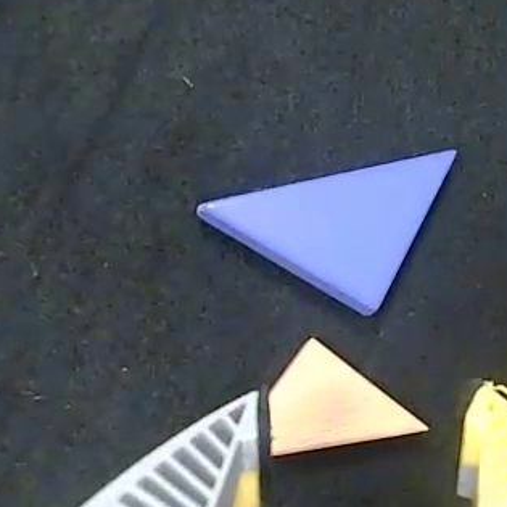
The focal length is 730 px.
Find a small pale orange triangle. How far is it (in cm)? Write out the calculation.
Position in the image: (333, 408)
Opposite edges: (334, 352), (349, 444)
Size in pixels = √((349 - 334)² + (444 - 352)²) = 93 px
Physical size ≈ 2.2 cm
Distance = focal length × physical size / size in pixels = 730 × 2.2 / 93 = 17.3 cm
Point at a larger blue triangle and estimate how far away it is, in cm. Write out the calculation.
Position in the image: (333, 226)
Opposite edges: (325, 177), (354, 310)
Size in pixels = √((354 - 325)² + (310 - 177)²) = 136 px
Physical size ≈ 3.4 cm
Distance = focal length × physical size / size in pixels = 730 × 3.4 / 136 = 18.2 cm
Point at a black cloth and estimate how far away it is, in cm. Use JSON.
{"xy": [4, 121], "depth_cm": 17.0}
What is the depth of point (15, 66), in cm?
17.3
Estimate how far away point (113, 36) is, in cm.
18.1
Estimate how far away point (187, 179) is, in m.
0.18
